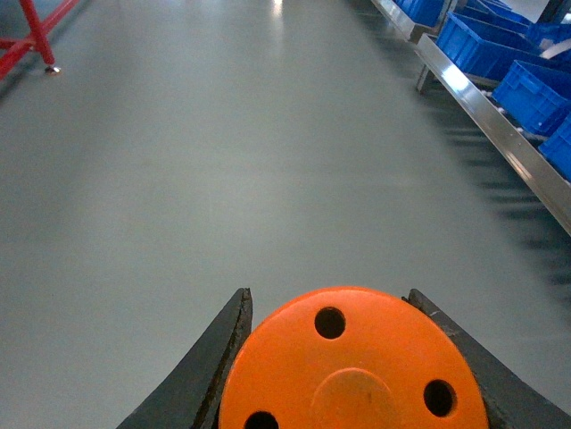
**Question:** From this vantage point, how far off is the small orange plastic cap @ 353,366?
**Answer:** Roughly 6.3 centimetres.

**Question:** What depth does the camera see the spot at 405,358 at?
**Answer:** It's about 7.2 centimetres away.

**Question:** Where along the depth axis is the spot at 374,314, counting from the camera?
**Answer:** Close to 6.9 centimetres.

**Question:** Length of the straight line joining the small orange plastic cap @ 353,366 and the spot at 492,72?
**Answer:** I'd say 209.9 centimetres.

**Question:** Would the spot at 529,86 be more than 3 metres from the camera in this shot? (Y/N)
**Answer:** N

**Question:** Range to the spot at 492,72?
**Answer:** The camera is 175.3 centimetres from the spot at 492,72.

